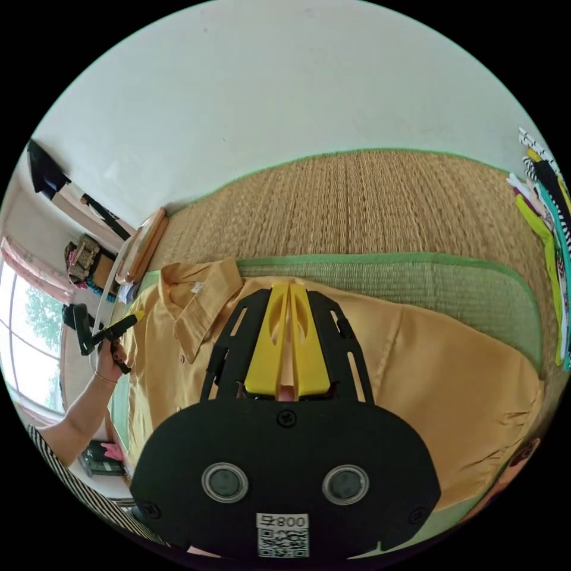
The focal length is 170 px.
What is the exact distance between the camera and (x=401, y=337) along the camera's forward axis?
143 millimetres

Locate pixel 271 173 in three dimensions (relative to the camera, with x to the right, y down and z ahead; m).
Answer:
(-0.041, -0.294, 0.364)

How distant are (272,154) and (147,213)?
749mm

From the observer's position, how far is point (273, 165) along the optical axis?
37.8cm

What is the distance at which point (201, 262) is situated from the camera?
0.36 m

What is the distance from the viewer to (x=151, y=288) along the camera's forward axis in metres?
0.39

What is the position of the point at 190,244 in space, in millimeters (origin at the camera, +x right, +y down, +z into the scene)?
(-278, -130, 419)

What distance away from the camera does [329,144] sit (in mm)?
290

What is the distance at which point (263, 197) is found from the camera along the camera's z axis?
13.37 inches

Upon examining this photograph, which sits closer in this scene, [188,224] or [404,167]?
[404,167]

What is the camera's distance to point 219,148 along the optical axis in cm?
33.6

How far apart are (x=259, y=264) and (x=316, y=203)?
5.85 inches

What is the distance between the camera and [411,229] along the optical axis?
18.8cm

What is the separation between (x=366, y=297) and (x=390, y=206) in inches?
6.23

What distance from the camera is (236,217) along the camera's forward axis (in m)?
0.35

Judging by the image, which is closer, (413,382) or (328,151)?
(413,382)

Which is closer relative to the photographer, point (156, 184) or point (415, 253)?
point (415, 253)

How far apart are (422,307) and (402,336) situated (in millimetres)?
48

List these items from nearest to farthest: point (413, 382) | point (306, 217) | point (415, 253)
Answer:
1. point (413, 382)
2. point (415, 253)
3. point (306, 217)

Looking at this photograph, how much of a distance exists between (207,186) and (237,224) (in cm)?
29.7

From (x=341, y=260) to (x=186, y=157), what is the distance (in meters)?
0.55

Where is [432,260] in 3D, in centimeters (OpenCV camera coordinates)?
(18.5, -3.7, 16.3)

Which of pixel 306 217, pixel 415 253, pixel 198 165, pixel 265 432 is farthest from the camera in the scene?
pixel 198 165
